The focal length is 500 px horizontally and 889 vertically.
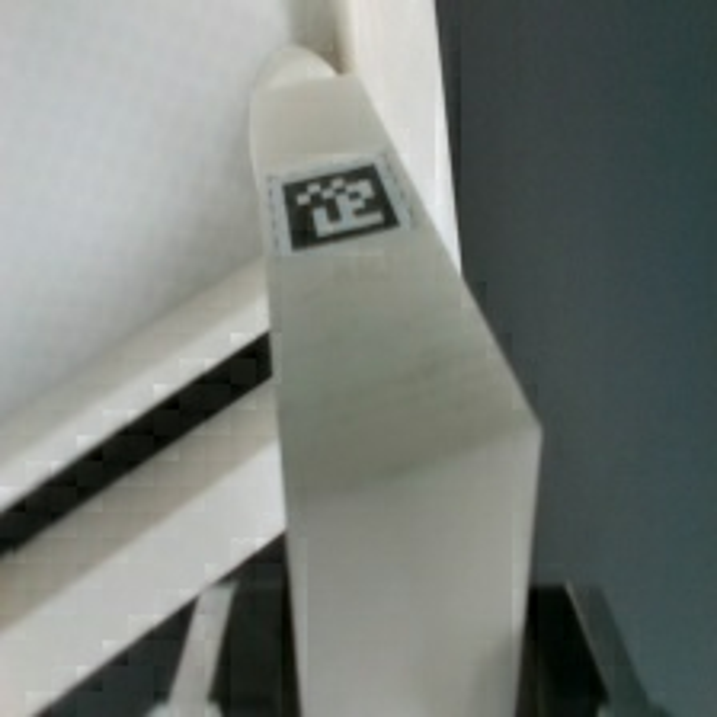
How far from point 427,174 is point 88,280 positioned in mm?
115

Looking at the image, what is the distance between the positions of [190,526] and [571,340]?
0.567 ft

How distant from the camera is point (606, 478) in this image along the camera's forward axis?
0.26 meters

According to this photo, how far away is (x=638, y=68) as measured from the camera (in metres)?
0.22

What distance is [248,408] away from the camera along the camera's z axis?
0.561ft

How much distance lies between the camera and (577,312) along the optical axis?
0.23 m

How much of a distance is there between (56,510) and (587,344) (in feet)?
0.74

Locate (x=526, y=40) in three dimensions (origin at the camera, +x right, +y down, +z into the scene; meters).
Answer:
(0.064, -0.069, 0.199)

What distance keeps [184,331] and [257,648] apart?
112 millimetres

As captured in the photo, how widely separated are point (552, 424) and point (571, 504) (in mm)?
32

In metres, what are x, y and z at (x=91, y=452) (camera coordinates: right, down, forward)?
(-0.097, 0.020, 0.181)

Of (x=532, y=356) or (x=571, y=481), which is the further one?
(x=571, y=481)

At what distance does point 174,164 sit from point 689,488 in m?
0.28

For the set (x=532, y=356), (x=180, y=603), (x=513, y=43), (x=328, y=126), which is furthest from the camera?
(x=532, y=356)

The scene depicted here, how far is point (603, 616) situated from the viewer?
91mm

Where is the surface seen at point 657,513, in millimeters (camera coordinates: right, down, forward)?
(162, 50, 279)

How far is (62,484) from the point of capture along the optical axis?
180mm

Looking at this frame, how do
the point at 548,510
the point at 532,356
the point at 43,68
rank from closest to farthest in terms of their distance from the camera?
the point at 43,68 → the point at 532,356 → the point at 548,510

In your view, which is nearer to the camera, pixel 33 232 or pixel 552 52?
pixel 33 232

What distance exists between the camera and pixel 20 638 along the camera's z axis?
16.2 cm

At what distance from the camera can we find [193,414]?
186 millimetres

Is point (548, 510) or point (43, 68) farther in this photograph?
point (548, 510)

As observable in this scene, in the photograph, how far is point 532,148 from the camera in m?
0.21
